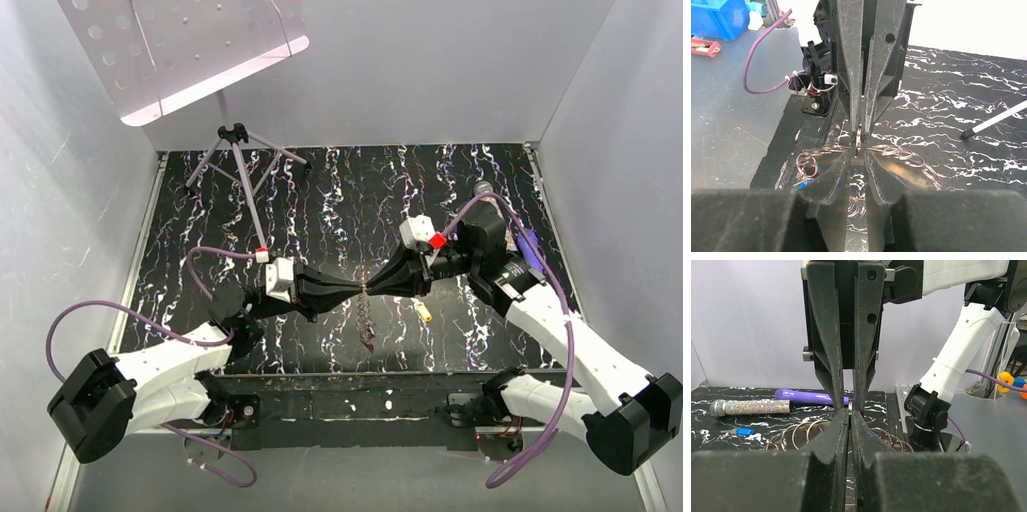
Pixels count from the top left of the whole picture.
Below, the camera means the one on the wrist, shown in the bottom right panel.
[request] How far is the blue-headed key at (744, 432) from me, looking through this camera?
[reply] ~22 in
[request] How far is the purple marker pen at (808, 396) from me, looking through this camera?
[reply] ~26 in
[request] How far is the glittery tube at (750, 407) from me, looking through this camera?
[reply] ~24 in
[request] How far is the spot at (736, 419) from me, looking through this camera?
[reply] ~24 in
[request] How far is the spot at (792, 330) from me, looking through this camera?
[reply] ~27 in
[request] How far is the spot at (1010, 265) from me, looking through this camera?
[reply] ~14 in
